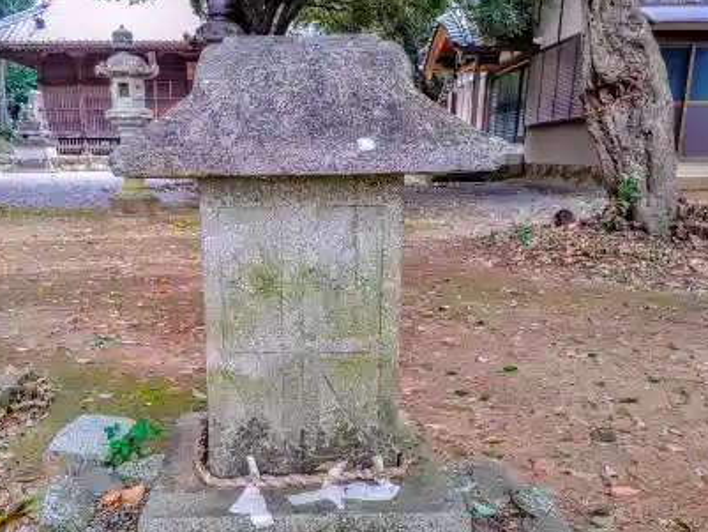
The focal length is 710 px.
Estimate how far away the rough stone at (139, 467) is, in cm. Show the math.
Endpoints: (114, 472), (164, 458)
True span: about 23.3 cm
Span in the image = sqrt((164 - 114)^2 + (472 - 458)^2) = 52 px
Depth = focal length * true span / span in the image = 710 * 23.3 / 52 = 318.1 cm
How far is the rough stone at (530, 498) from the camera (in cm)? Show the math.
Endpoints: (512, 490), (556, 511)
True span: about 20.0 cm
Span in the image = sqrt((556 - 512)^2 + (511 - 490)^2) = 49 px
Depth = focal length * true span / span in the image = 710 * 20.0 / 49 = 289.8 cm
